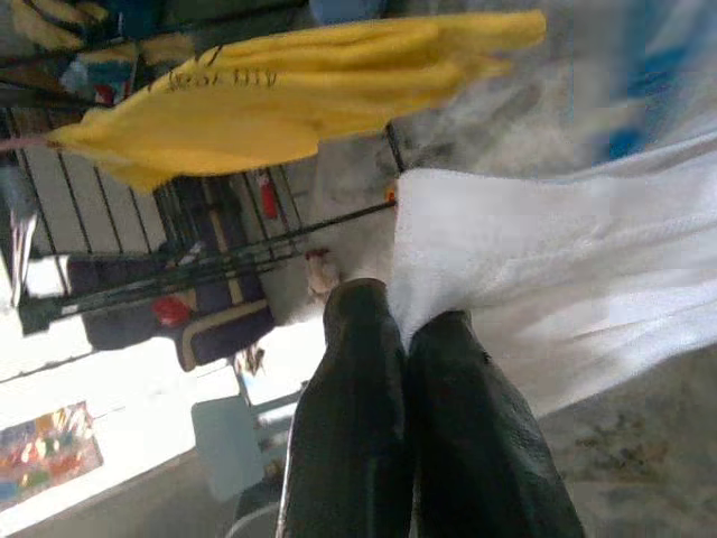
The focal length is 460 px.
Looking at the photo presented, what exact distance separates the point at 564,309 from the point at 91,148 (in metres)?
0.53

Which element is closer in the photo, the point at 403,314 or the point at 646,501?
the point at 403,314

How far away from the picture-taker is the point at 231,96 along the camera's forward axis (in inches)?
19.53

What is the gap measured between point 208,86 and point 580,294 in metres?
0.47

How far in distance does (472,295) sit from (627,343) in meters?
0.06

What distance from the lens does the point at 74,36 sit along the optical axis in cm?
104.6

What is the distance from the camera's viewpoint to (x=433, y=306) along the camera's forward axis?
0.265 feet

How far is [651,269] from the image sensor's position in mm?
112

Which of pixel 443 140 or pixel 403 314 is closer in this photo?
pixel 403 314

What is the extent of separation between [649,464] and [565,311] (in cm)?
98.7

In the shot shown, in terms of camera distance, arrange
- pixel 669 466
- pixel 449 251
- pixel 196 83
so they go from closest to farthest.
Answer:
pixel 449 251, pixel 196 83, pixel 669 466

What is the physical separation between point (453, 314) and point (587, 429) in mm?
1041

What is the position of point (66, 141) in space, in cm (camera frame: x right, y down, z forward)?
(-30.8, -13.3, 47.4)

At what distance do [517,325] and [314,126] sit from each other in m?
0.53

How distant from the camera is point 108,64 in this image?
113.5 centimetres

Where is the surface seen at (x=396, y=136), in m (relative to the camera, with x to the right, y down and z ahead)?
(0.088, -0.341, 1.172)

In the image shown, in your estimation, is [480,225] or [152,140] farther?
[152,140]

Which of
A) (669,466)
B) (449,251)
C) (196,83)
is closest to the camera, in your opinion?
(449,251)

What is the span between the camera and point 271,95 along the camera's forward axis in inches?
19.92

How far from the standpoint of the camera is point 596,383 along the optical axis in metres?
0.12

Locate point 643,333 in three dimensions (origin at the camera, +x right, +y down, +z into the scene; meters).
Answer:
(0.073, 0.017, 0.118)

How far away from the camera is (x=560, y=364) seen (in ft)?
0.37

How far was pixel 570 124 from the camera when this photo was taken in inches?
31.84
